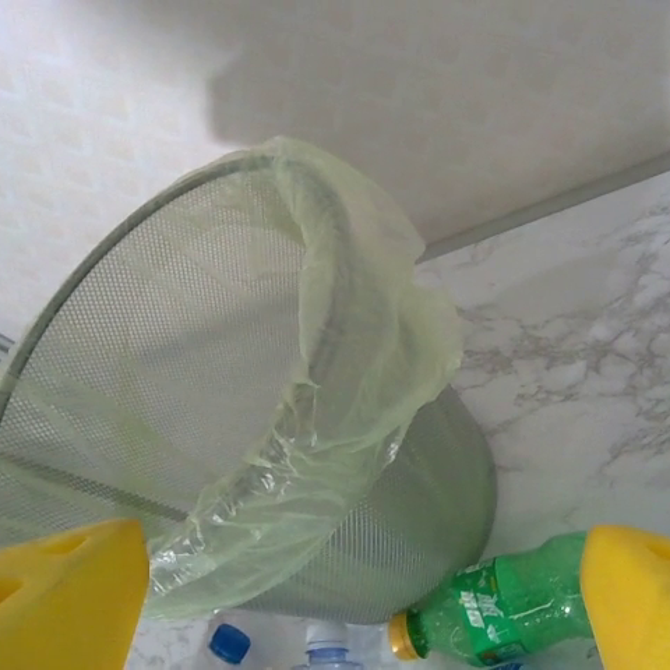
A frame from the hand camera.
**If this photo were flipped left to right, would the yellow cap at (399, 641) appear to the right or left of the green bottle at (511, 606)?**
Right.

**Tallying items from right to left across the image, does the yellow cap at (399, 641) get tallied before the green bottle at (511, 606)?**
No.

